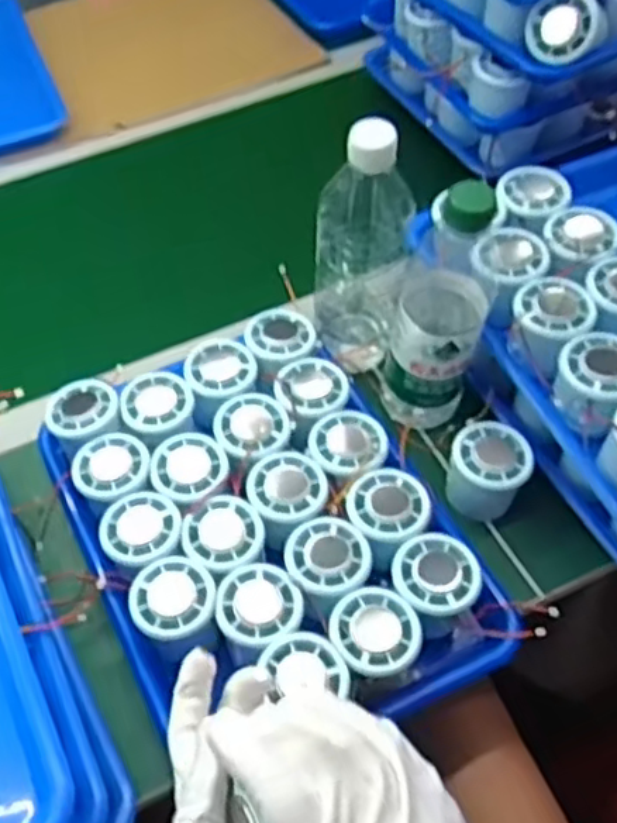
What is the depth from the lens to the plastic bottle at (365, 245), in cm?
64.9
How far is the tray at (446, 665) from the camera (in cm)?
61.9
